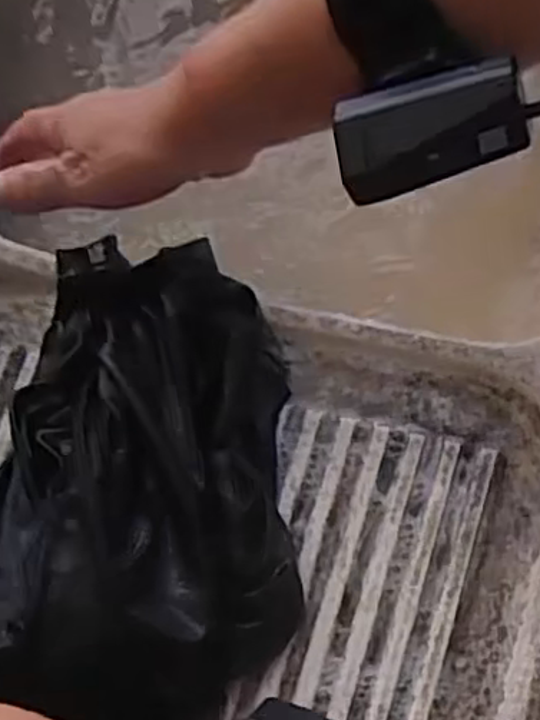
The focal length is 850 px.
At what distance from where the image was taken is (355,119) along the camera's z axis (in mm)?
340

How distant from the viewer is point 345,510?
43.0cm

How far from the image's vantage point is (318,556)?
42.5cm

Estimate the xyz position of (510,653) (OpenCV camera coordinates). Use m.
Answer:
(0.115, 0.141, 0.377)

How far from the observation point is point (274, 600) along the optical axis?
0.400m

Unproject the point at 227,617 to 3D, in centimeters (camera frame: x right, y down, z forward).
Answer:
(-2.0, 12.3, 38.9)

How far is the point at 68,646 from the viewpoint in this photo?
36.6cm

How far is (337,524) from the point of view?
1.405 feet

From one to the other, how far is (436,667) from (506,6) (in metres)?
0.273

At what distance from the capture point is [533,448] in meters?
0.418

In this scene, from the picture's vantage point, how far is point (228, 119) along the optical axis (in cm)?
38.4

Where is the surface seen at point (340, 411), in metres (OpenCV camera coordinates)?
(0.039, 0.030, 0.456)

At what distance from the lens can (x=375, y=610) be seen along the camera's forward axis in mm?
404
